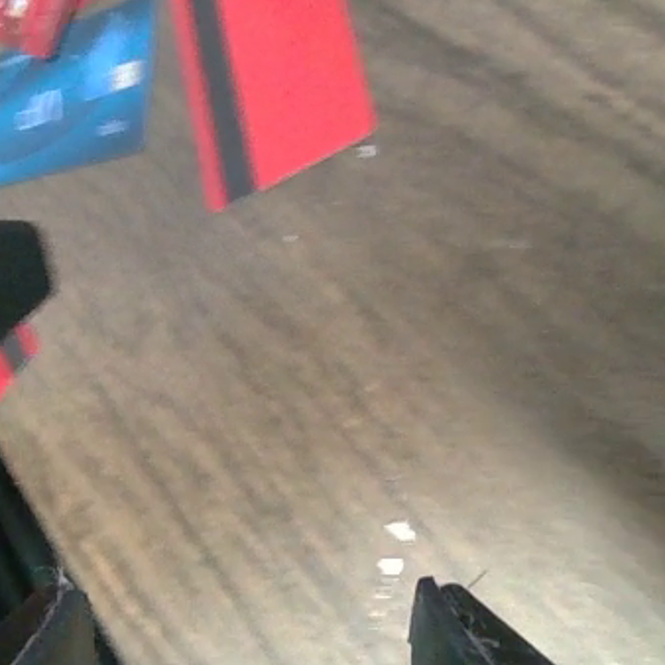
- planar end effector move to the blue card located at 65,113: 6.4 cm to the left, 3.5 cm up
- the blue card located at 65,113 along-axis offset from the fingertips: 20.4 cm
